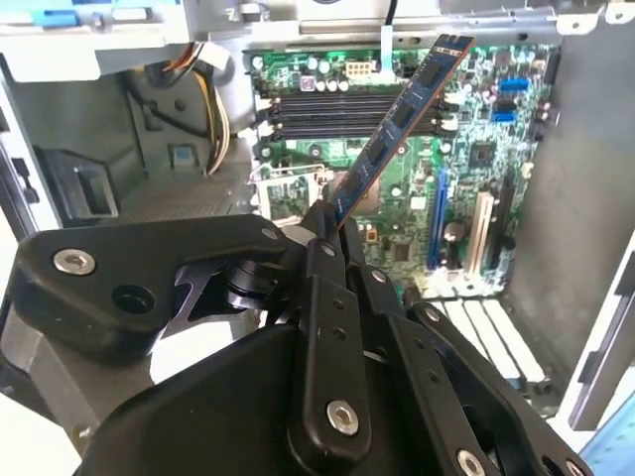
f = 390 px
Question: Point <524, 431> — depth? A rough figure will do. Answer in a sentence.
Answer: The depth of point <524, 431> is 8 cm.

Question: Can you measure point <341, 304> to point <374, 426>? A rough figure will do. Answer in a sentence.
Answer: Point <374, 426> lies at a distance from point <341, 304> of about 3 cm.

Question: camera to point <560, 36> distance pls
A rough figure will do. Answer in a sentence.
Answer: From where the picture was taken, point <560, 36> is about 31 cm away.

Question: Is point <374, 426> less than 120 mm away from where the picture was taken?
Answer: yes

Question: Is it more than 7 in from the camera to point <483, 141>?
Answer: yes

